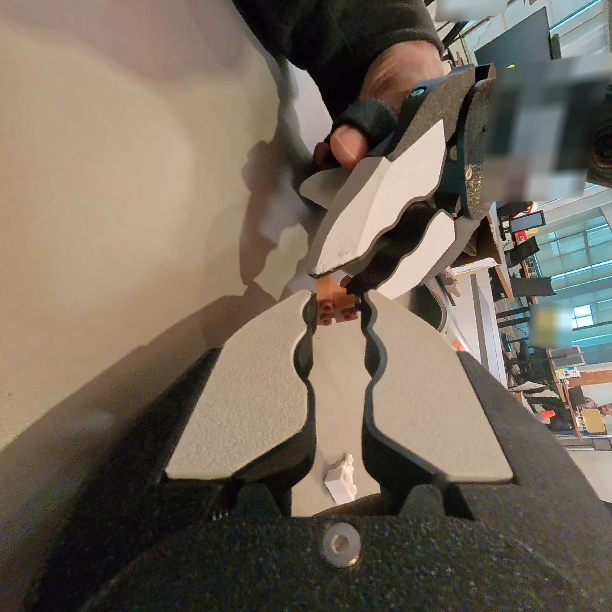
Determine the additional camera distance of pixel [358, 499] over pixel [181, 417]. 10.3 cm
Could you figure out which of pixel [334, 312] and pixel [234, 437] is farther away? pixel [334, 312]
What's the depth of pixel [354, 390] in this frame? 21.4 cm
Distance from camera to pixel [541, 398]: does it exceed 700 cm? no
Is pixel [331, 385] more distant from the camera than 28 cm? no
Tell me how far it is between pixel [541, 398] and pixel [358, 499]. 559.1 cm
